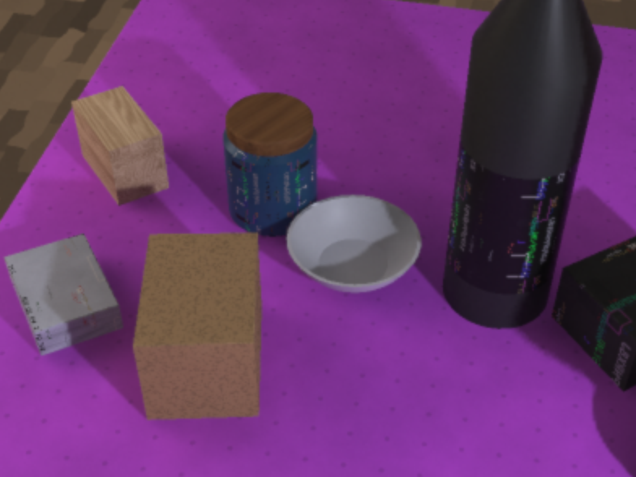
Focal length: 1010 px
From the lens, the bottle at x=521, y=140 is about 668 mm away.
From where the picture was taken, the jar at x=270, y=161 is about 813 mm away.
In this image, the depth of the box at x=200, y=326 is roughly 691 mm.
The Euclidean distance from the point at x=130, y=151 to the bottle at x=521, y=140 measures 358 mm.
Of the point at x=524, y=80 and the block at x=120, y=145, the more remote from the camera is the block at x=120, y=145.
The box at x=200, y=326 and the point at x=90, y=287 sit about 141 mm from each other.
